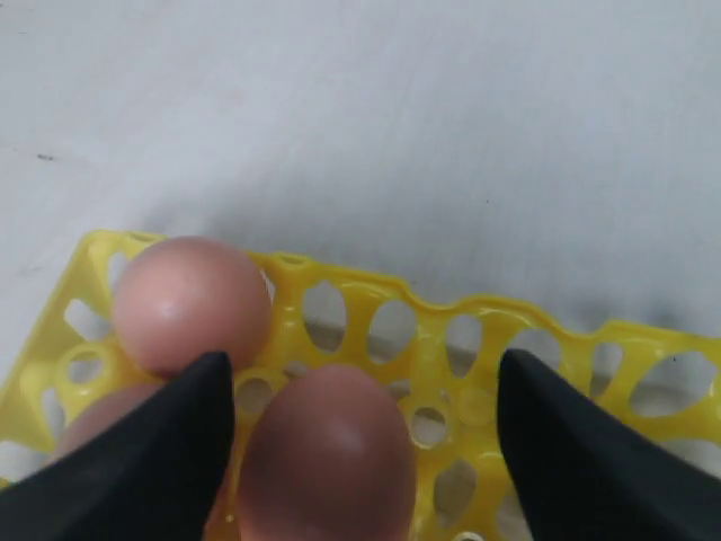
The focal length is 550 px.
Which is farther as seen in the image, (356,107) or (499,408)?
(356,107)

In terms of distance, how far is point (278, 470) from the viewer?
0.11 metres

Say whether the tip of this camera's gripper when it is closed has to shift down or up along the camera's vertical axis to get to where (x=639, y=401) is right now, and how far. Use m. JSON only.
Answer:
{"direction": "down", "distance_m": 0.026}

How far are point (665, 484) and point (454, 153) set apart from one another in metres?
0.21

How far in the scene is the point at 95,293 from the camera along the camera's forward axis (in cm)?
19.3

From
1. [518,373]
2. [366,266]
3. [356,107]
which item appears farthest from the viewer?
[356,107]

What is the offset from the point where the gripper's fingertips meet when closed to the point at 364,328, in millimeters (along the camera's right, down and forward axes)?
(0, -3, 71)

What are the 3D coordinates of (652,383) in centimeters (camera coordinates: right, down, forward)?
(11.0, 5.2, 21.0)

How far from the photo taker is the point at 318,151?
0.27 metres

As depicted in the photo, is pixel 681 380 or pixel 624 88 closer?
pixel 681 380

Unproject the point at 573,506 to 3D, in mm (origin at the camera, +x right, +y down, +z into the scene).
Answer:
(32, 39, 83)

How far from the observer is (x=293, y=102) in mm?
282

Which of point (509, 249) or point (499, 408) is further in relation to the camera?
point (509, 249)

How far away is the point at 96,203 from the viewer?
0.24m

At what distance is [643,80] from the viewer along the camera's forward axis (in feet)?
1.01

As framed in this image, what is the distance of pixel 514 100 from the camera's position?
0.961ft

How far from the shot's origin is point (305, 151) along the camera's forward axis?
26.5cm

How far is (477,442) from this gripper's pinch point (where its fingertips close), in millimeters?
64

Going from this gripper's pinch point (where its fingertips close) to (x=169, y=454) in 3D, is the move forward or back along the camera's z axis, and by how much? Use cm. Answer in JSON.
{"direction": "back", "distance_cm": 3.4}

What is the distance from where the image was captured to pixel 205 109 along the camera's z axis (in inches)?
10.85

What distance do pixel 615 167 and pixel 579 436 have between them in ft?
0.72

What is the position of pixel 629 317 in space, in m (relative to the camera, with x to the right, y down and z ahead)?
(0.110, 0.029, 0.227)

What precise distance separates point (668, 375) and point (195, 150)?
0.725 feet

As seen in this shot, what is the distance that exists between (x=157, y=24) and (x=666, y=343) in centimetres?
29.1

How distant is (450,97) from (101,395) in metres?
0.22

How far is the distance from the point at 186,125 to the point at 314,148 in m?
0.06

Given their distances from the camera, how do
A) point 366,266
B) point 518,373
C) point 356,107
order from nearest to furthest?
point 518,373, point 366,266, point 356,107
